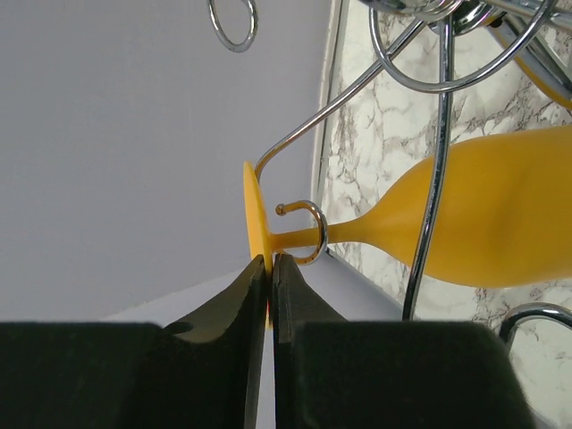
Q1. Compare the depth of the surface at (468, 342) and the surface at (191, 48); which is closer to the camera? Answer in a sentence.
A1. The surface at (468, 342) is nearer the lens.

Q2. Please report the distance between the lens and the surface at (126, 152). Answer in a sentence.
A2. The depth is 19.1 inches.

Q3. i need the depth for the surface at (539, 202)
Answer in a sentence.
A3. It's roughly 5.2 inches from the lens.

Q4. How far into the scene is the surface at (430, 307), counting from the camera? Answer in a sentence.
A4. That's 20.6 inches.

